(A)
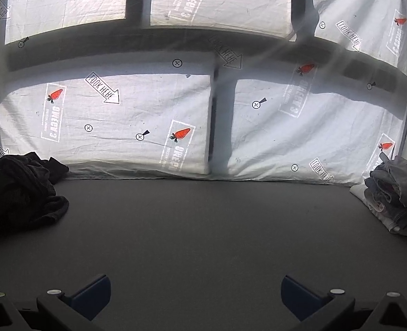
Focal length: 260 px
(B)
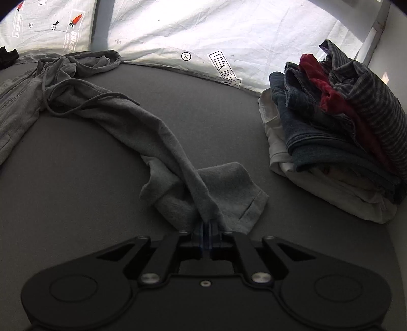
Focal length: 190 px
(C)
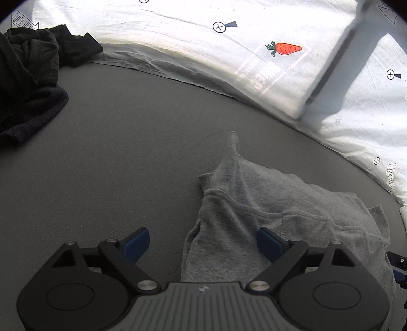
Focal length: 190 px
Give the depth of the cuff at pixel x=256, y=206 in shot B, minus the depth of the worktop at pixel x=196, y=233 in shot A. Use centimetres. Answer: -39.1cm
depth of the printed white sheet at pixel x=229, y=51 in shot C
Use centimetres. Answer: 33.6cm
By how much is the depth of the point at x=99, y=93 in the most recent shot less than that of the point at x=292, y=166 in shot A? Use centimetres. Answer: 68.0cm
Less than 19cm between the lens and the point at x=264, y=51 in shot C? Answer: no
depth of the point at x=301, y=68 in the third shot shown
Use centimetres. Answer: 30.5cm
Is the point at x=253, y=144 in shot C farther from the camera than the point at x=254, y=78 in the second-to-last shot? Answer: no
